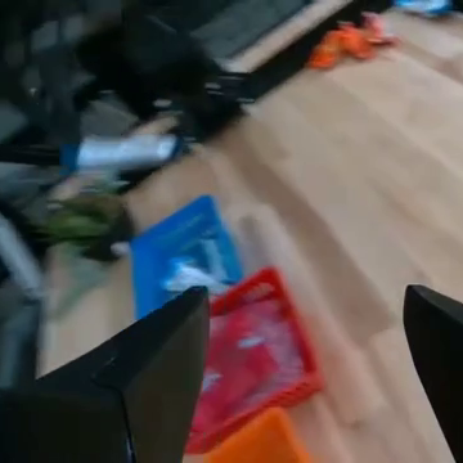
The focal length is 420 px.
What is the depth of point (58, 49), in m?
0.290
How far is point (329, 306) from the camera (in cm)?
39.5
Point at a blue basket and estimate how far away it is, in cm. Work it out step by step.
Position in the image: (175, 238)
Opposite edges: (132, 271), (229, 235)
Size in the image = sqrt((229 - 132)**2 + (271 - 235)**2) = 103 px
Real size ~ 12.0 cm
Depth = focal length * real size / size in the image = 420 * 12.0 / 103 = 48.9 cm
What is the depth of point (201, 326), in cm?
9.4
